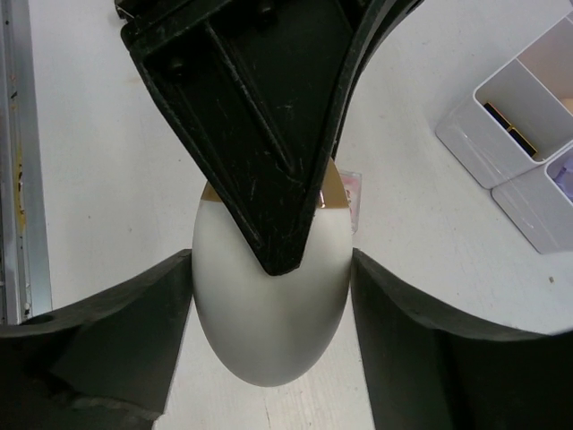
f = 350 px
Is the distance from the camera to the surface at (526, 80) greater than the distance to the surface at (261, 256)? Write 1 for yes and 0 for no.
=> 1
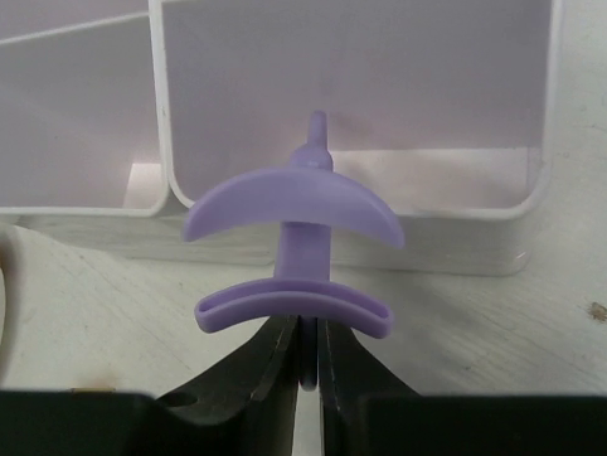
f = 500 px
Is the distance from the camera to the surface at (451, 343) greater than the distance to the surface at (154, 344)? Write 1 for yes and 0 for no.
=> 0
